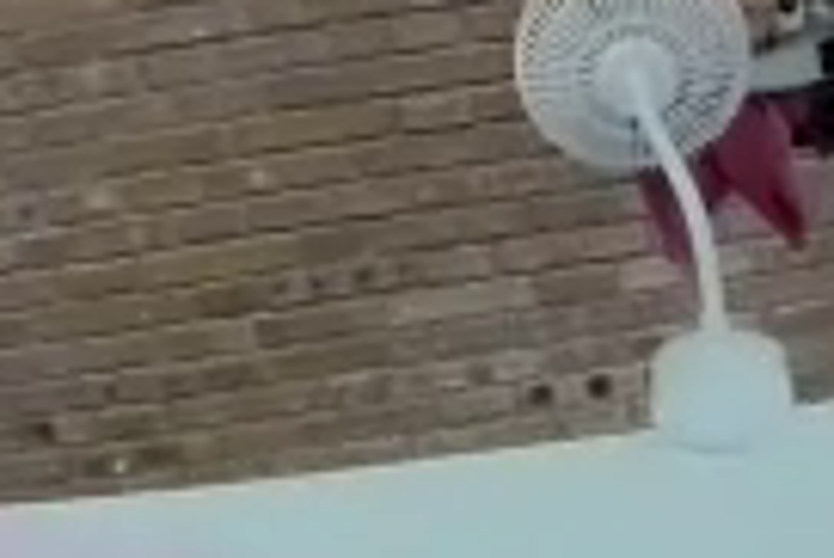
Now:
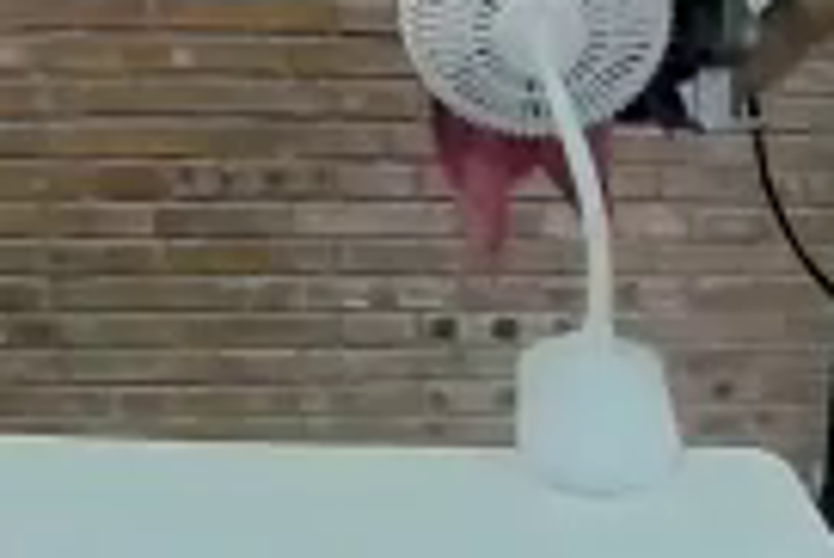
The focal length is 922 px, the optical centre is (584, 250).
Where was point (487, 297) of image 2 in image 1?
[578, 358]
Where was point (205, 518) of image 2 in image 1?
[399, 519]
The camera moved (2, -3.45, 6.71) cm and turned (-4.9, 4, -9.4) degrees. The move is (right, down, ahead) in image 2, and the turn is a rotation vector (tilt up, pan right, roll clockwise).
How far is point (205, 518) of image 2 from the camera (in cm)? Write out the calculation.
Same point in image 1: (399, 519)
Lens distortion: too large to triangulate
Depth by eye ≈ 33.8 cm
